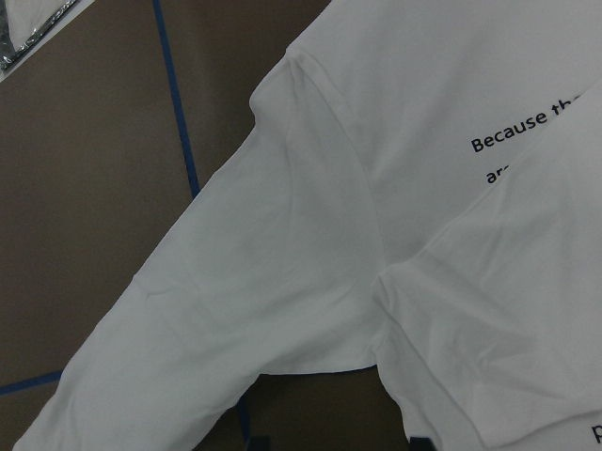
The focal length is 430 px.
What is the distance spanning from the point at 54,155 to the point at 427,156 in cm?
43.8

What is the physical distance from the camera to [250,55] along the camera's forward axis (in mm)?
385

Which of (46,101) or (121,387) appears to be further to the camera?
(46,101)

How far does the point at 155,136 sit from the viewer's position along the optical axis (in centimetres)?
43.5

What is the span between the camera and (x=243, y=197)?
14.74 inches

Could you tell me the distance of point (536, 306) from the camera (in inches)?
10.27

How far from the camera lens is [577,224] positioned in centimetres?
25.5

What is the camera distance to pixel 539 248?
26.4 cm

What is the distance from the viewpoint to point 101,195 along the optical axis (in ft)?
1.535

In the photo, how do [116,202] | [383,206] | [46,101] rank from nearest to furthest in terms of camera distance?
[383,206], [116,202], [46,101]

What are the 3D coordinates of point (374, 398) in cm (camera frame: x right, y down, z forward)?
(5.1, 12.4, 30.7)

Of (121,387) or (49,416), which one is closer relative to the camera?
(121,387)

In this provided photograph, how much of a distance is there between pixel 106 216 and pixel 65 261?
3.29 inches

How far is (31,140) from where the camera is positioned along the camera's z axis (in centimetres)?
54.1

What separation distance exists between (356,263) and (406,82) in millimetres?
137

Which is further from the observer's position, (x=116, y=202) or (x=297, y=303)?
(x=116, y=202)

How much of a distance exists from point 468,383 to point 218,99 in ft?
1.012

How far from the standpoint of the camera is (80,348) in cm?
46.2

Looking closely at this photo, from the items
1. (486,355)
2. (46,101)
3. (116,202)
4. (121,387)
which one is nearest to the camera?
(486,355)

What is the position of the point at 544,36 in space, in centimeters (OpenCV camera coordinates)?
(15.2, -11.8, 27.2)

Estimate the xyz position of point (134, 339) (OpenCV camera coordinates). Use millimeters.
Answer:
(-164, 113, 424)

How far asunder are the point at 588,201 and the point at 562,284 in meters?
0.051

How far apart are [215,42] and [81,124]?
20.1cm
